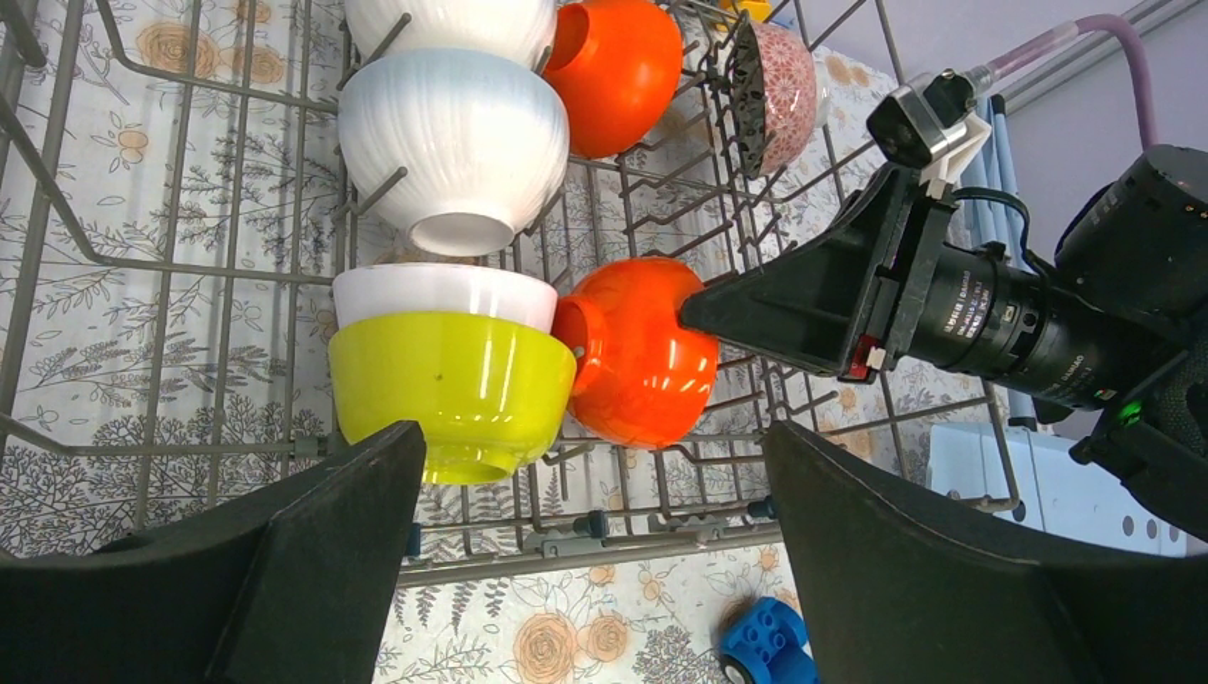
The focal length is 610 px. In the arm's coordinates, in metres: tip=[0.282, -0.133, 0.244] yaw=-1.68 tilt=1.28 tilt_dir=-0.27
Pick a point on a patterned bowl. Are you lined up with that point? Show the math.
Patterned bowl: at (774, 77)
Where the gripper would land if lowered vertically: (400, 510)
Gap right in the image ≈ 0.188 m
Gap up in the image ≈ 0.286 m
Image right, in the arm's axes = (cos(yaw), sin(yaw)) = (cos(-1.68), sin(-1.68)) = (-0.109, -0.994)
Image up, in the arm's axes = (-sin(yaw), cos(yaw)) = (0.994, -0.109)
Move = gap right · image right + gap up · image up = 0.188 · (-0.109, -0.994) + 0.286 · (0.994, -0.109) = (0.264, -0.218) m
Goal = tip + move = (0.282, -0.133) + (0.264, -0.218) = (0.546, -0.351) m
Length of the move = √(0.264² + (-0.218)²) = 0.342 m
Lined up (within 0.02 m)? 0.342 ≥ 0.02, so no
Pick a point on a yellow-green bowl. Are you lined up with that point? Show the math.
Yellow-green bowl: at (467, 374)
Where the gripper would land if lowered vertically: (400, 510)
Gap right in the image ≈ -0.005 m (measured parallel to the ground, though from here the point appears right of the landing spot)
Gap up in the image ≈ 0.041 m
Image right, in the arm's axes = (cos(yaw), sin(yaw)) = (cos(-1.68), sin(-1.68)) = (-0.109, -0.994)
Image up, in the arm's axes = (-sin(yaw), cos(yaw)) = (0.994, -0.109)
Move = gap right · image right + gap up · image up = -0.005 · (-0.109, -0.994) + 0.041 · (0.994, -0.109) = (0.041, 0.001) m
Goal = tip + move = (0.282, -0.133) + (0.041, 0.001) = (0.323, -0.132) m
Length of the move = √(0.041² + 0.001²) = 0.041 m
Lined up (within 0.02 m)? 0.041 ≥ 0.02, so no
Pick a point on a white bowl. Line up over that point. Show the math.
White bowl: at (450, 113)
Where the gripper would land if lowered vertically: (400, 510)
Gap right in the image ≈ -0.025 m (measured parallel to the ground, though from here the point appears right of the landing spot)
Gap up in the image ≈ 0.157 m
Image right, in the arm's axes = (cos(yaw), sin(yaw)) = (cos(-1.68), sin(-1.68)) = (-0.109, -0.994)
Image up, in the arm's axes = (-sin(yaw), cos(yaw)) = (0.994, -0.109)
Move = gap right · image right + gap up · image up = -0.025 · (-0.109, -0.994) + 0.157 · (0.994, -0.109) = (0.159, 0.008) m
Goal = tip + move = (0.282, -0.133) + (0.159, 0.008) = (0.441, -0.125) m
Length of the move = √(0.159² + 0.008²) = 0.159 m
Lined up to begin with (within 0.02 m)? 0.159 ≥ 0.02, so no
